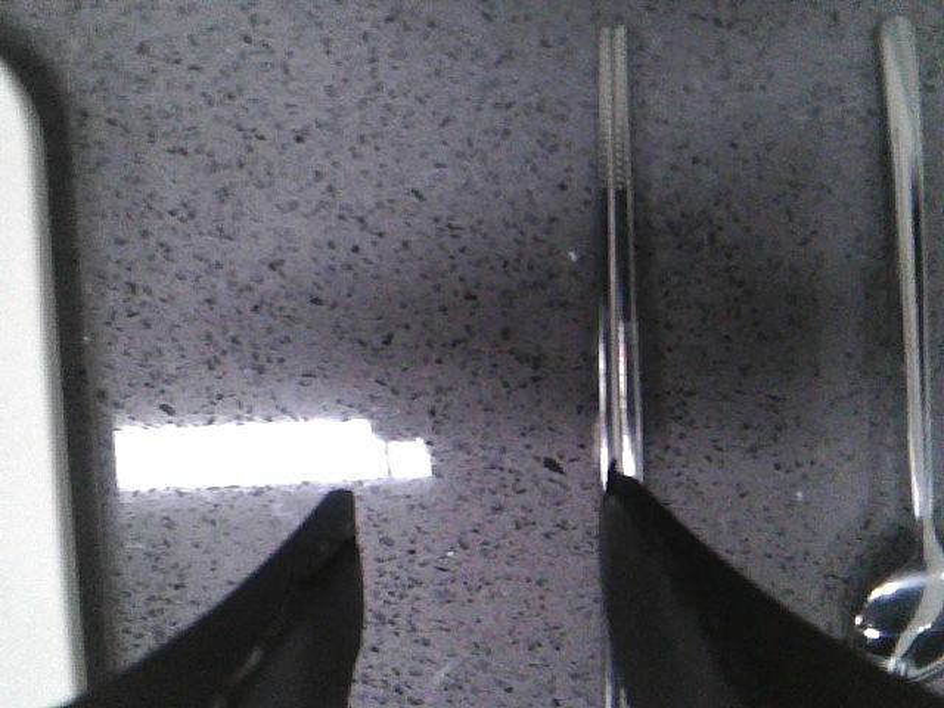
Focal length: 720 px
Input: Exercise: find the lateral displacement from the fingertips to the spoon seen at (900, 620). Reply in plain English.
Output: In the left-right direction, the spoon seen at (900, 620) is displaced from the claw by 4.5 inches right.
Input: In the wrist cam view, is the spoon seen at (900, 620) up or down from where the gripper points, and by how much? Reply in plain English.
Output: Aligning the fingers with the spoon seen at (900, 620), as seen in the wrist camera, takes a vertical move of 2.8 inches down.
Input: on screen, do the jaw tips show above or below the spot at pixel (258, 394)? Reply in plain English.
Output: In the 2D image, the jaw tips are below the spot at pixel (258, 394).
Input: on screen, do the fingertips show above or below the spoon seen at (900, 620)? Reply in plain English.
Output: In the image, the fingertips are above the spoon seen at (900, 620).
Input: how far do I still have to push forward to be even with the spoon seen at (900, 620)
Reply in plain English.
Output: The along-axis distance from the fingertips to the spoon seen at (900, 620) works out to 2.5 inches.
